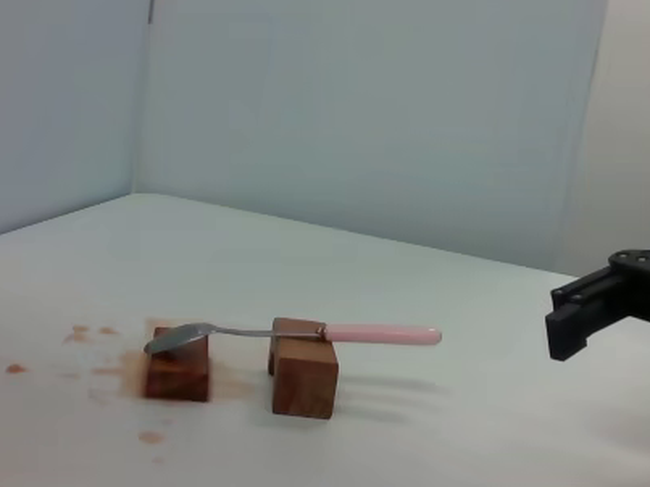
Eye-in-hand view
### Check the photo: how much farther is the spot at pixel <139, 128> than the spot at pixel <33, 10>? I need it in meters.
0.206 meters.

